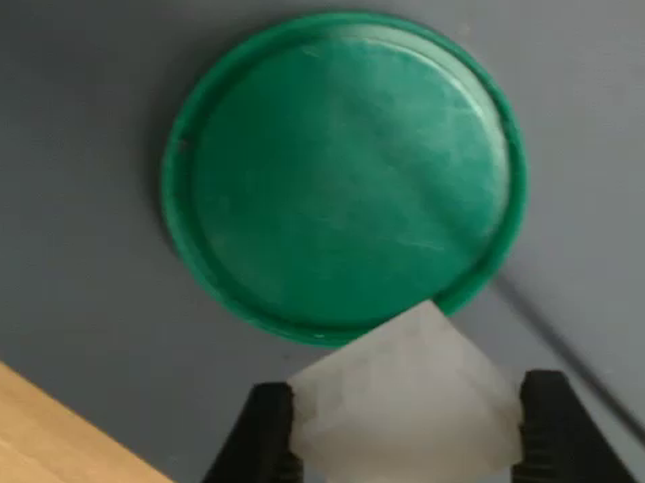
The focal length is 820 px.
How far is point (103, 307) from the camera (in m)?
0.215
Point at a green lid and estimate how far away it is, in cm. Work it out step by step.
Location: (345, 160)
Endpoints: (169, 226), (513, 122)
Span in pixels = √((513 - 169)² + (226 - 122)²) = 359 px
Real span ≈ 8.6 cm
Distance from the camera = focal length × real span / span in pixels = 820 × 8.6 / 359 = 19.6 cm
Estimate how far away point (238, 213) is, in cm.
20.1
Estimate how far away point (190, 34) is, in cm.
18.6
